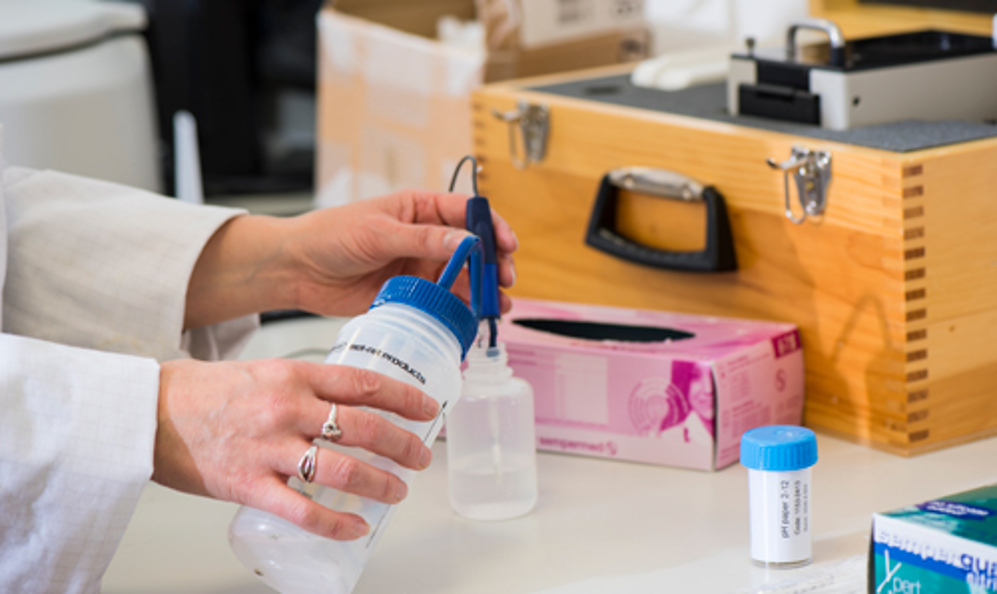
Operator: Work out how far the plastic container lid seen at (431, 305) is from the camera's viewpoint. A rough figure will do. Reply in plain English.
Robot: 1.0 m from the camera.
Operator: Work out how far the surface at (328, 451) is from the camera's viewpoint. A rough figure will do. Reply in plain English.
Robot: 1.0 m from the camera.
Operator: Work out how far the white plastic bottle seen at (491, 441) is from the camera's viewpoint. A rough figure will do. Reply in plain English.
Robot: 1.2 m from the camera.
